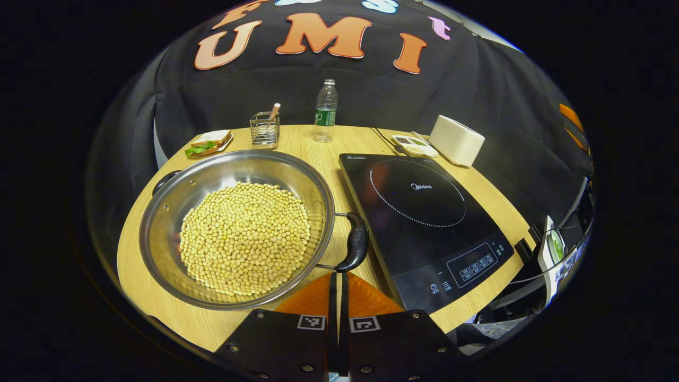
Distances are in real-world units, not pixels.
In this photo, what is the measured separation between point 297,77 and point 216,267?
0.741 meters

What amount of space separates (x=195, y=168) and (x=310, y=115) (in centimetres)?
58.7

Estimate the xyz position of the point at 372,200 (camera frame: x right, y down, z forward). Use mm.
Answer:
(47, 12, 238)

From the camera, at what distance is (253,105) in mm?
577

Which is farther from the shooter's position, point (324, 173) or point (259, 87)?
point (259, 87)

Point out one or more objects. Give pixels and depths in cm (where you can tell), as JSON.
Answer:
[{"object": "flat black glass induction cooktop", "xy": [419, 212]}, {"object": "sandwich", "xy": [211, 141], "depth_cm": 35.3}, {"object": "table", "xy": [297, 139], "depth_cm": 49.3}]

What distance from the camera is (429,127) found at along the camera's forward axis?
779 millimetres

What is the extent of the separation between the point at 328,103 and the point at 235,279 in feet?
1.600

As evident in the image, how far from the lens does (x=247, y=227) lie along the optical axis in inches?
8.41

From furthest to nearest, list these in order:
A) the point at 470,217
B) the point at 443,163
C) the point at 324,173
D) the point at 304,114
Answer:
the point at 304,114, the point at 443,163, the point at 324,173, the point at 470,217

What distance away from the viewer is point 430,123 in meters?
0.760

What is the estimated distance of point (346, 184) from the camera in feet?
1.110

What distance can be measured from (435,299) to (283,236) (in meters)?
0.207

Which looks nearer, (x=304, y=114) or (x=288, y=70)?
(x=288, y=70)

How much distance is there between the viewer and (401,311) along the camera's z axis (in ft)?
0.221

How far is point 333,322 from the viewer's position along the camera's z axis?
6.7cm

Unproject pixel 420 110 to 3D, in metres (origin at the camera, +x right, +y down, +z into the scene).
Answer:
(0.414, -0.482, 0.693)

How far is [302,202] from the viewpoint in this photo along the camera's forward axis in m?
0.258
